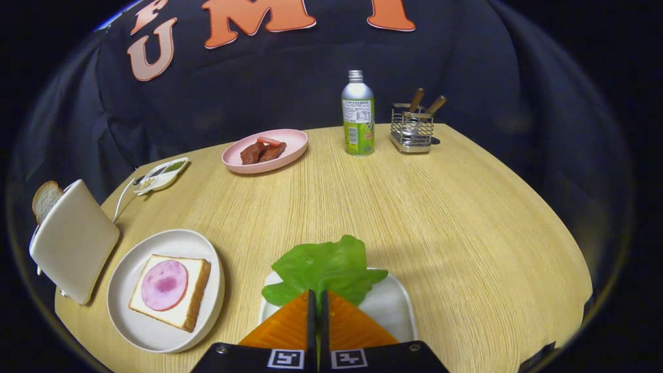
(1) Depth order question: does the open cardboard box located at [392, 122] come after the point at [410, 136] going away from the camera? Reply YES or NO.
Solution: not found
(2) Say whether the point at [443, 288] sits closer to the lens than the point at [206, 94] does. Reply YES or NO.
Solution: YES
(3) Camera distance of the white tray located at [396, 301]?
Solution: 6.4 inches
